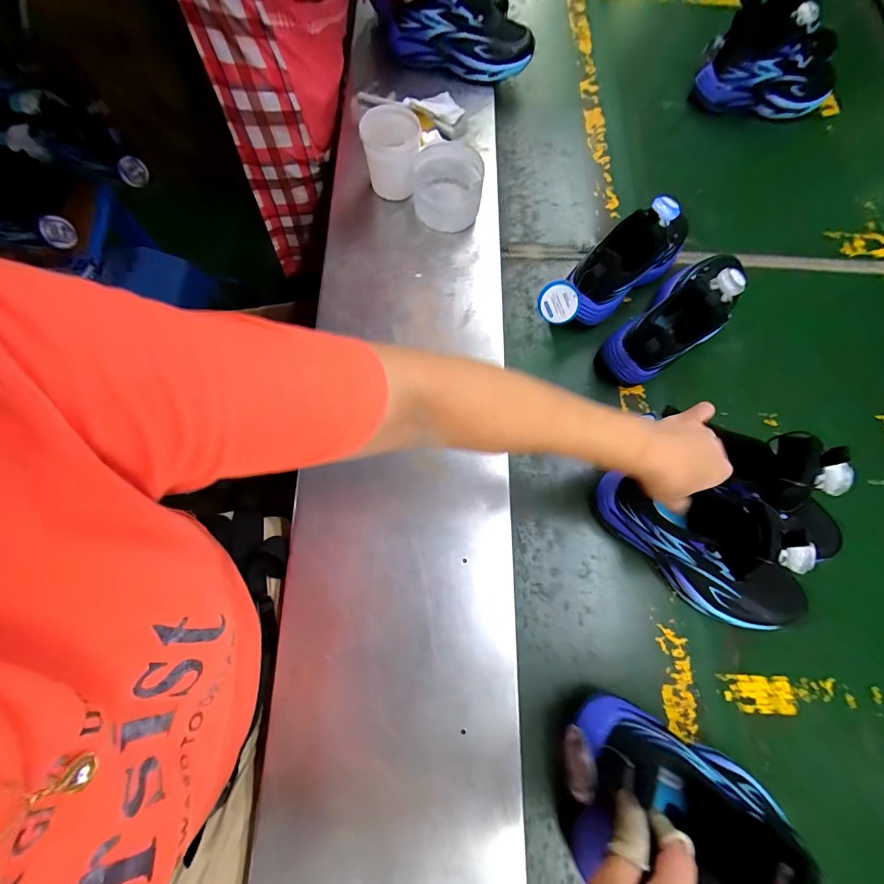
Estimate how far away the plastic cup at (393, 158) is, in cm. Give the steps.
Endpoints: (383, 104), (406, 199)
Real span: about 13.4 cm
Span in the image = sqrt((406 - 383)^2 + (199 - 104)^2) = 98 px
Focal length: about 390 px
Distance = focal length * real span / span in the image = 390 * 13.4 / 98 = 53.3 cm
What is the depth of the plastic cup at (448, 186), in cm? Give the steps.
Endpoints: (448, 141), (448, 233)
Real span: about 12.7 cm
Span in the image = 233 - 141 = 92 px
Distance = focal length * real span / span in the image = 390 * 12.7 / 92 = 53.8 cm
